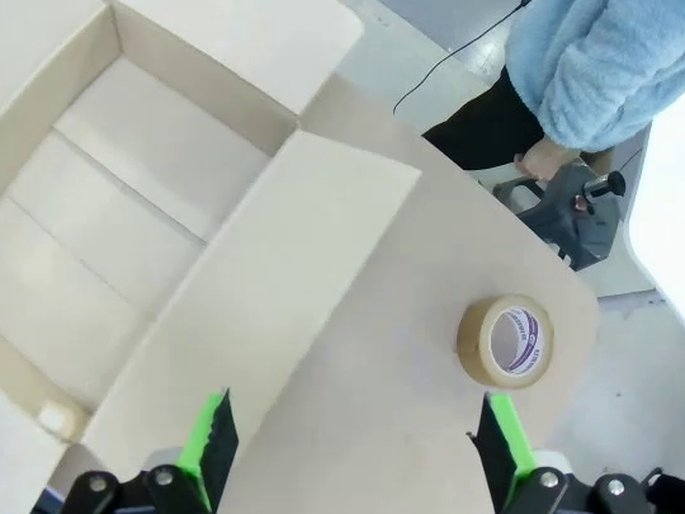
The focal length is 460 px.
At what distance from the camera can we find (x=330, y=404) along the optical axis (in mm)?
458

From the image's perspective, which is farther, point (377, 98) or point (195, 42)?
point (377, 98)

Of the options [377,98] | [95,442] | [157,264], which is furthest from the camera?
[377,98]

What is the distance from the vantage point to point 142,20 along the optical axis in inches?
15.50

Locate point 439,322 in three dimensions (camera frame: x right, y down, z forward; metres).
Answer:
(0.107, 0.071, 0.494)

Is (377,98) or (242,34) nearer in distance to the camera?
(242,34)

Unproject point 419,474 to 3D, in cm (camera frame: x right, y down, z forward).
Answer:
(8.6, 23.5, 46.1)

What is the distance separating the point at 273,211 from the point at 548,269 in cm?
34.8

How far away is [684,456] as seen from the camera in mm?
1479

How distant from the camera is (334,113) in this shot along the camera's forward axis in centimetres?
51.6

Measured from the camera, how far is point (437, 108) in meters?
1.55

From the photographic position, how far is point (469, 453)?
475mm

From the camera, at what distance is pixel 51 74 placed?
38.1cm

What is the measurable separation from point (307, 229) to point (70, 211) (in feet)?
0.90

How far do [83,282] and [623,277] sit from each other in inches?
67.88

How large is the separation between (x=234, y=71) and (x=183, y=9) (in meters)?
0.09

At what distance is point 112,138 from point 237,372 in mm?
308

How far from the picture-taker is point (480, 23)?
168.0 cm

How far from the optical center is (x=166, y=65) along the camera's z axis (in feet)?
1.48

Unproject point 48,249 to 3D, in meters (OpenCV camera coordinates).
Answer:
(-0.318, -0.011, 0.432)

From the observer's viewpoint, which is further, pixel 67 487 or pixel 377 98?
pixel 377 98

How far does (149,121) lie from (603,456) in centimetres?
173.8

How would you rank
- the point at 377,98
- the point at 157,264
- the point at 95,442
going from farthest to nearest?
the point at 377,98 → the point at 157,264 → the point at 95,442
